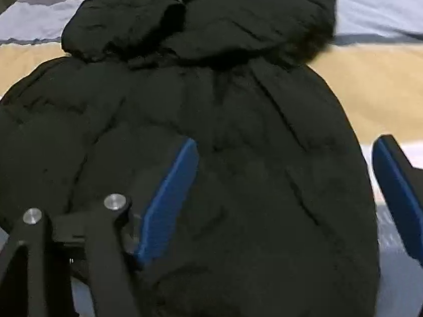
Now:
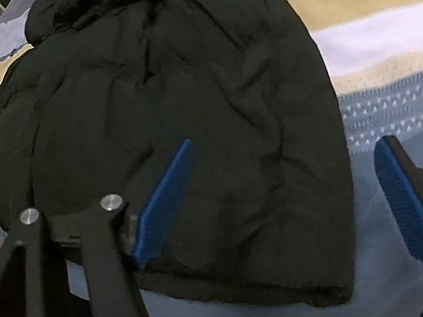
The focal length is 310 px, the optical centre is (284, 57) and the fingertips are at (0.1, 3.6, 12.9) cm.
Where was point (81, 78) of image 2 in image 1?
[138, 129]
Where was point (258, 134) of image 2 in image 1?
[321, 233]
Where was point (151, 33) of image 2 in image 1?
[219, 109]
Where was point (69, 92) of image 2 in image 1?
[124, 138]
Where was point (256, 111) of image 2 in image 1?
[322, 216]
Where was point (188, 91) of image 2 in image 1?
[261, 182]
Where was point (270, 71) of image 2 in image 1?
[336, 186]
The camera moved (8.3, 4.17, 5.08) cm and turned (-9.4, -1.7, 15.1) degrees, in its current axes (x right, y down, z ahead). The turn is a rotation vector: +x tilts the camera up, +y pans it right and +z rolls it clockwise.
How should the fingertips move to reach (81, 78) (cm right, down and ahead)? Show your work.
In image 1: (138, 129)
Lens distortion: too large to triangulate
Estimated depth ≈ 26.1 cm
Right of the camera ≈ -20.4 cm
Down from the camera ≈ 2.1 cm
From the fingertips = (right, down, depth) − fingertips = (-20.4, 2.1, 26.1) − (0.1, 3.6, 12.9) = (-20.5, -1.5, 13.2) cm
Would the fingertips close on that exact spot? no
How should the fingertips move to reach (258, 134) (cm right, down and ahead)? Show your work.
In image 1: (321, 233)
Lens distortion: too large to triangulate
Estimated depth ≈ 18.9 cm
Right of the camera ≈ -1.6 cm
Down from the camera ≈ 4.9 cm
From the fingertips = (right, down, depth) − fingertips = (-1.6, 4.9, 18.9) − (0.1, 3.6, 12.9) = (-1.7, 1.3, 6.0) cm
Would the fingertips close on that exact spot? no
